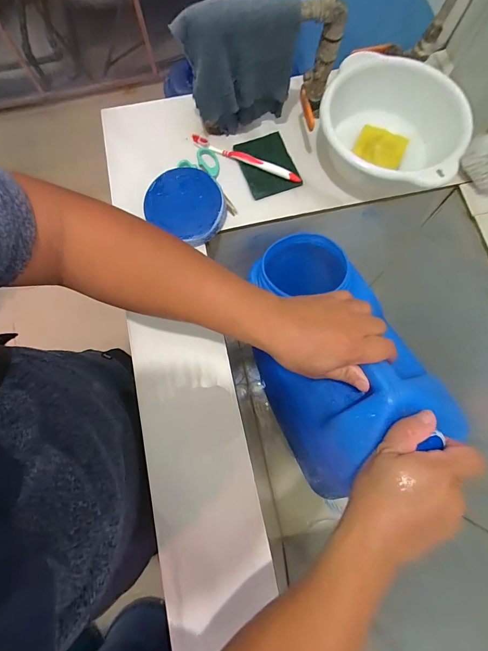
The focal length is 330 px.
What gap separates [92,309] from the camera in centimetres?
139.9

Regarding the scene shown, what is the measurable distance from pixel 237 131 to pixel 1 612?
0.601 metres

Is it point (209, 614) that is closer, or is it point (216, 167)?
point (209, 614)

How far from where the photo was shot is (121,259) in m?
0.281

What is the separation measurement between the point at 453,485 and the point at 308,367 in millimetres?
154

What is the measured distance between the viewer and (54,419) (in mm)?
307

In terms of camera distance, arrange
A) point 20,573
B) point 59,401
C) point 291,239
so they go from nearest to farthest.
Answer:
point 20,573
point 59,401
point 291,239

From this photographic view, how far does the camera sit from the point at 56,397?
31.7 cm

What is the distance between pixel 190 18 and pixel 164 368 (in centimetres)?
43.6

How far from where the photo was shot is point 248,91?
1.479 feet

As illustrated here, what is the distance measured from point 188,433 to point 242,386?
379 mm

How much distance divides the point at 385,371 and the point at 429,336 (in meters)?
0.389

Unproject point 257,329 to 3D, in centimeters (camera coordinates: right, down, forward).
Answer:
(1.4, 0.3, 32.7)

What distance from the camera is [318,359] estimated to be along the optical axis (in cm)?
33.1

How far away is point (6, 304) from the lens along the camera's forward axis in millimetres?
1326

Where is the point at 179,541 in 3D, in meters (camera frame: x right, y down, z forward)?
(-0.077, 0.256, 0.408)

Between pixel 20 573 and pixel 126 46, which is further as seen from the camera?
pixel 126 46

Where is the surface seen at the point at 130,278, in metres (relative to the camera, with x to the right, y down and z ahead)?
(-0.101, -0.043, 0.290)

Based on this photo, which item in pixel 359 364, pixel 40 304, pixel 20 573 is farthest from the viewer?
pixel 40 304

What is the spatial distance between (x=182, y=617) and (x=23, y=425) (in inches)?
11.28

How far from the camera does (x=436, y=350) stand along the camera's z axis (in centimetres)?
65.4

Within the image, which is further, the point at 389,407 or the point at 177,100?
the point at 177,100

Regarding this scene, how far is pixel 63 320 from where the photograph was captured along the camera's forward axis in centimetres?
139.6
